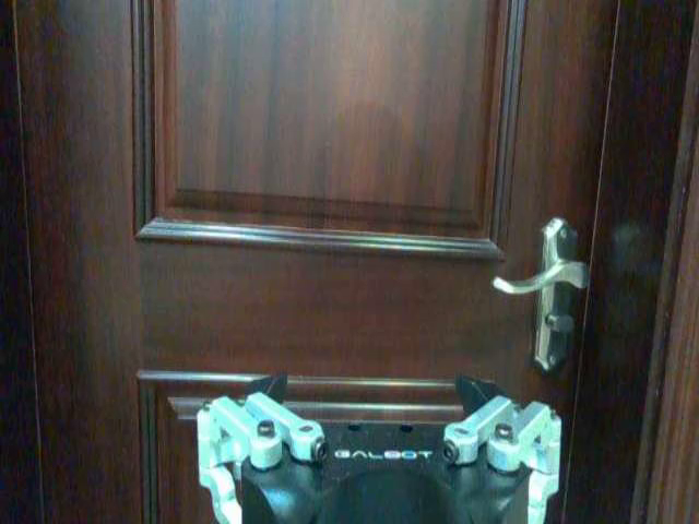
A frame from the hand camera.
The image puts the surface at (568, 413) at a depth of forty-five centimetres.
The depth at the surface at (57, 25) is thirty-five centimetres.
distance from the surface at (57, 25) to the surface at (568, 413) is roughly sixty-six centimetres
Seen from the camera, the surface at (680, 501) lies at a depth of thirty-five centimetres.
